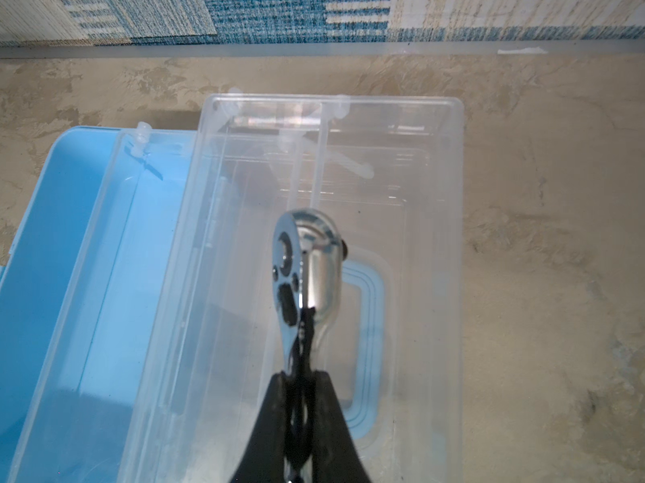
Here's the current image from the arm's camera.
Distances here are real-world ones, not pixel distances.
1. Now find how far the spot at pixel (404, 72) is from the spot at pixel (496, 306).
Best guess: 22.6 cm.
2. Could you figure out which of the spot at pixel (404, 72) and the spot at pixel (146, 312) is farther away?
The farther one is the spot at pixel (404, 72).
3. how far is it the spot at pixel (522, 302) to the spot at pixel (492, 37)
About 26.5 cm.
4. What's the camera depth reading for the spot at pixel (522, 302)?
22.8 cm from the camera.
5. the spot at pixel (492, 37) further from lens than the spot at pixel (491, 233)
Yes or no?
yes
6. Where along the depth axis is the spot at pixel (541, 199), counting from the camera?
Depth: 24.6 cm.
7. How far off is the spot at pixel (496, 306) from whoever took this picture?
The camera is 22.8 cm from the spot at pixel (496, 306).
